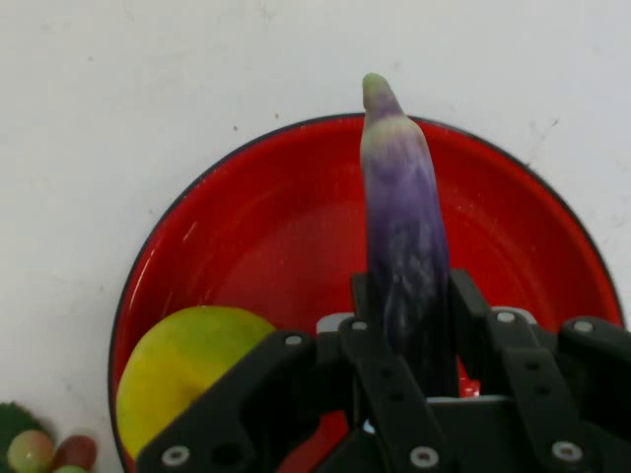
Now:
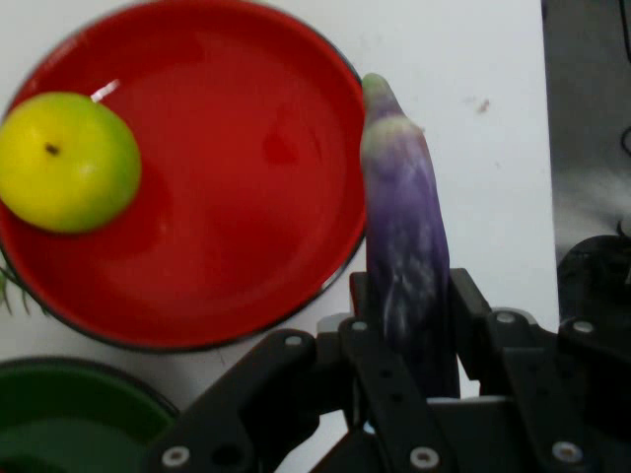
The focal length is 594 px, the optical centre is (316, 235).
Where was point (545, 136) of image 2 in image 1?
out of view
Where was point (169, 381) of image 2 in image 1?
out of view
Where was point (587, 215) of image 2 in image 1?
out of view
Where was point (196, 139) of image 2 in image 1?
[333, 312]
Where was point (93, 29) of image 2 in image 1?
[185, 210]
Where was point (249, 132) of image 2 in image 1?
hidden
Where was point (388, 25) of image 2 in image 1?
[543, 104]
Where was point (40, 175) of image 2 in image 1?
hidden
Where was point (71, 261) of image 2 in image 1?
out of view
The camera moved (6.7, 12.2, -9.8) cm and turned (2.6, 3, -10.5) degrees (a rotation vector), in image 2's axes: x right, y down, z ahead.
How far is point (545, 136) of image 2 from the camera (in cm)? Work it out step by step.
Match in image 1: out of view, so can't triangulate
Depth ≈ 42.6 cm
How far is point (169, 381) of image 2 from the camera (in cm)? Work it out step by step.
Match in image 1: out of view, so can't triangulate
Depth ≈ 37.3 cm
